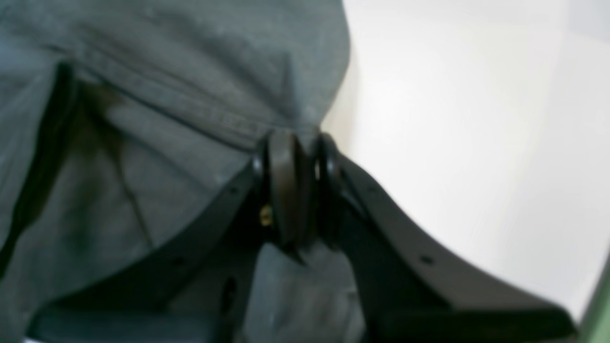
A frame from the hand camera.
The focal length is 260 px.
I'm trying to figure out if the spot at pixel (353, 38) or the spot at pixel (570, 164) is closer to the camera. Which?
spot at pixel (353, 38)
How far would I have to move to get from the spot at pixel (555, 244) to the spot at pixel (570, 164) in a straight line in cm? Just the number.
4.7
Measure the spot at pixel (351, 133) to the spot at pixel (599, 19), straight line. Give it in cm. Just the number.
16.0
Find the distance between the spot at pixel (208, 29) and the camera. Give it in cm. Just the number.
11.6
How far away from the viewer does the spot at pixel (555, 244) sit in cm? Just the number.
14.9
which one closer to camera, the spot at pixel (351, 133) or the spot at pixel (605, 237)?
spot at pixel (351, 133)
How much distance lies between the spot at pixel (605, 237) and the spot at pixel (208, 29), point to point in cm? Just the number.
25.0
